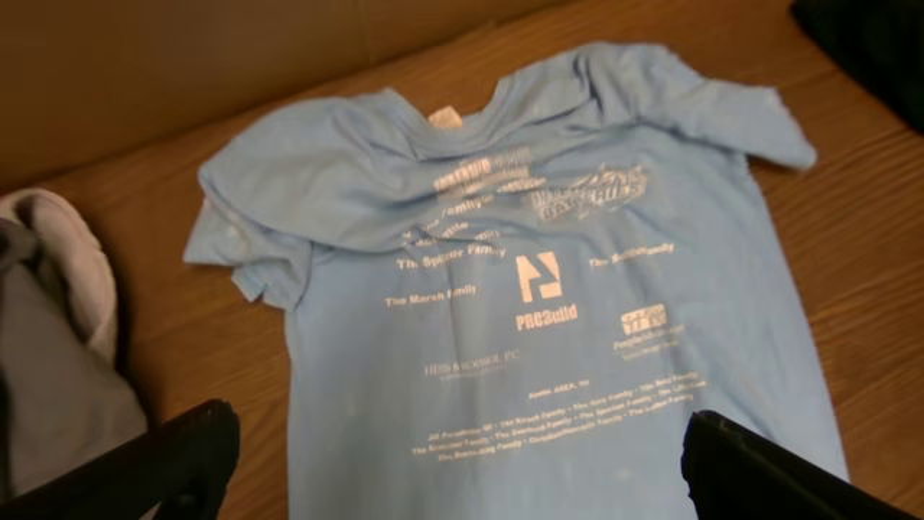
Fingertips to the grey garment at (75, 418): how far? approx. 33.5 cm
From the camera, how far is the white tag? approx. 42.6 cm
Determine the lateral and vertical displacement of the end effector required to align it with the white tag in the gripper's own frame. 1.8 cm to the left, 0.2 cm up
Which way to the light blue T-shirt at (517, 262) from the tool tip, left or right? right
How far in front of the tool tip does the light blue T-shirt sit along the gripper's axis, ignoring sideways offset? approx. 30.8 cm
